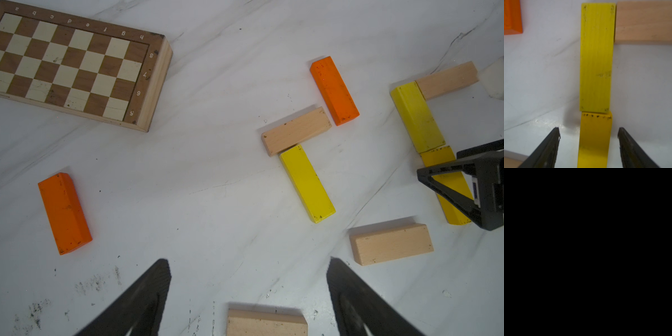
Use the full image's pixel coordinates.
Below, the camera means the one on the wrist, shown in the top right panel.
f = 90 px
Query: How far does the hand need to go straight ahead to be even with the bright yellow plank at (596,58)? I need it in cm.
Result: Around 1.8 cm to go.
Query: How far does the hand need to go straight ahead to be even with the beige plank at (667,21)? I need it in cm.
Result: Around 2.5 cm to go.
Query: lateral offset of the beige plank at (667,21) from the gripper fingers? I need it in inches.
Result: 2.5 in right to line up with the beige plank at (667,21).
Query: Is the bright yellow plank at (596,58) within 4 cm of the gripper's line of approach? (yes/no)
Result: No.
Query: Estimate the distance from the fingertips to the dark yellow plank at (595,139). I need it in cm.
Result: 0.9 cm from the fingertips.
